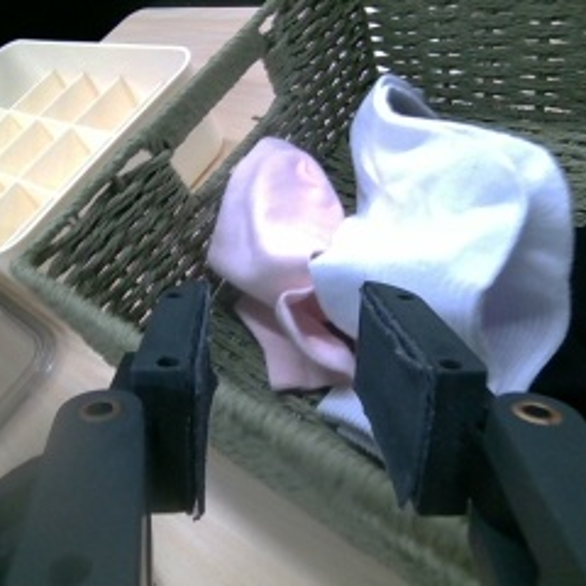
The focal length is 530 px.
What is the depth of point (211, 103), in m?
0.260
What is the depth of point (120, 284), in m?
0.256
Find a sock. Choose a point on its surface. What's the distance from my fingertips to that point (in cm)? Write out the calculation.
Where the fingertips would meet: at (280, 322), depth ≈ 11.2 cm
Sock: at (279, 213), depth ≈ 25.3 cm
Ahead = object depth − fingertip depth = 25.3 − 11.2 = 14.1 cm
Right of the fingertips ≈ 1.1 cm
Down from the fingertips ≈ -4.3 cm
Distance = √(ahead² + right² + down²) = √(14.1² + 1.1² + (-4.3)²) = 14.8 cm
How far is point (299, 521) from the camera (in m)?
0.229
